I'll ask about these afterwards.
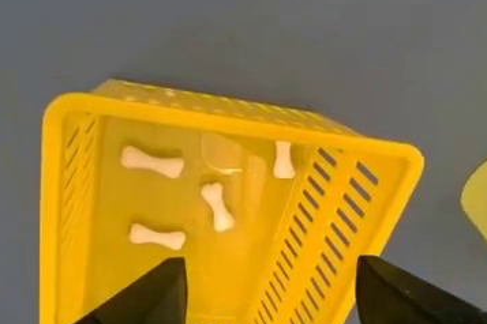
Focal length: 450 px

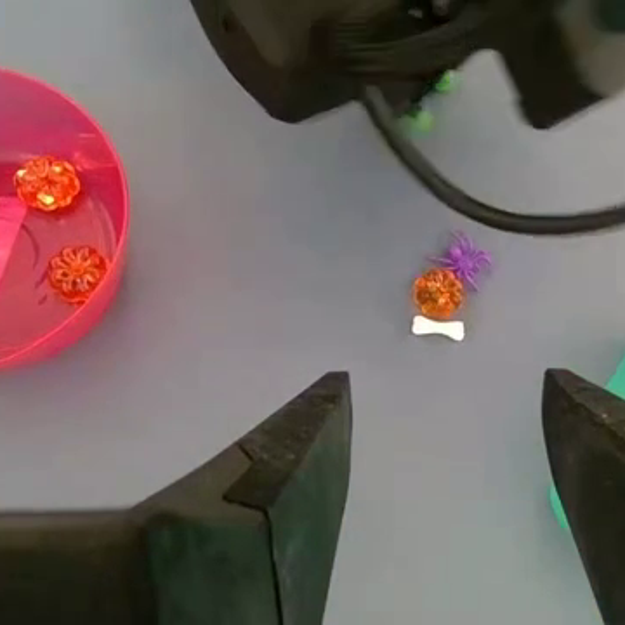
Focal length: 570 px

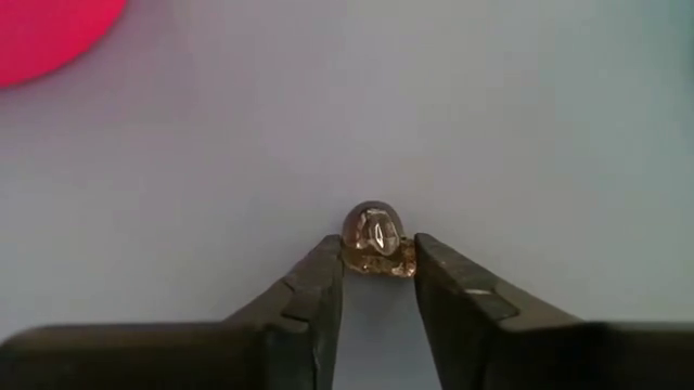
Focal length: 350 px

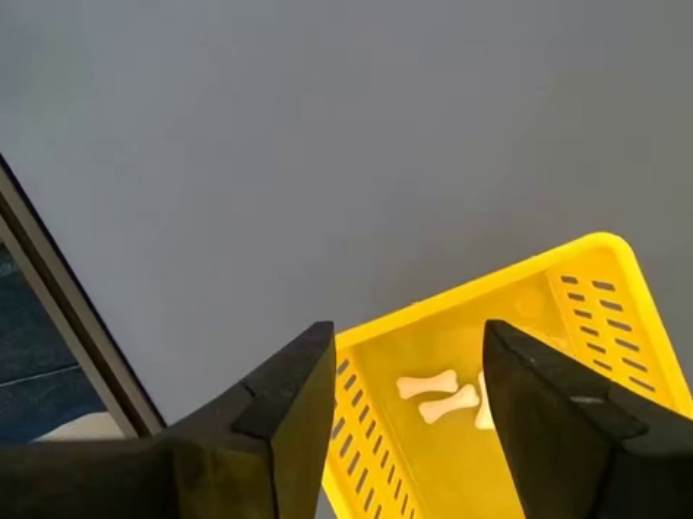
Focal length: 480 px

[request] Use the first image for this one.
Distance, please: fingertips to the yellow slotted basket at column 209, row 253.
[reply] 11.2 cm
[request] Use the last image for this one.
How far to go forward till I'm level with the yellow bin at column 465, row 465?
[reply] 6.8 cm
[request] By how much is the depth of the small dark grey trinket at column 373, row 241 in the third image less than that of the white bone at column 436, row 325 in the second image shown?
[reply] 16.7 cm
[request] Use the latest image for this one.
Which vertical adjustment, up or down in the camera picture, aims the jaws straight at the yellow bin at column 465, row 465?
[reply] down
